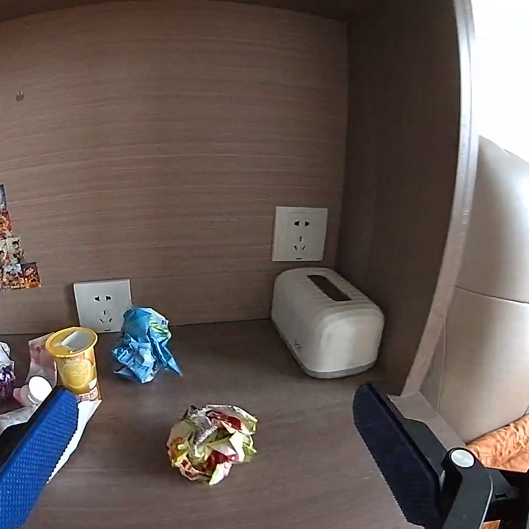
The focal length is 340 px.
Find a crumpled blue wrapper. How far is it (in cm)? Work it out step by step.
Location: (143, 344)
Edge pixels: (132, 307), (150, 382)
Apparent span = sqrt((150 - 132)^2 + (382 - 307)^2) = 77 px
Actual span: about 9.3 cm
Depth = focal length * actual span / apparent span = 340 * 9.3 / 77 = 41.1 cm
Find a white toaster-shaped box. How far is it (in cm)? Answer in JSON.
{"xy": [325, 330], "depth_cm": 38.2}
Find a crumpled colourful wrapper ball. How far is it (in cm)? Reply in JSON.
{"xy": [212, 443], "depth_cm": 27.3}
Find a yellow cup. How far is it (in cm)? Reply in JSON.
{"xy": [75, 362], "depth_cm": 31.9}
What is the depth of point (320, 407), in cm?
36.8
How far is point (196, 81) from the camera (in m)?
0.39
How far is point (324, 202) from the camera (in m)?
0.49
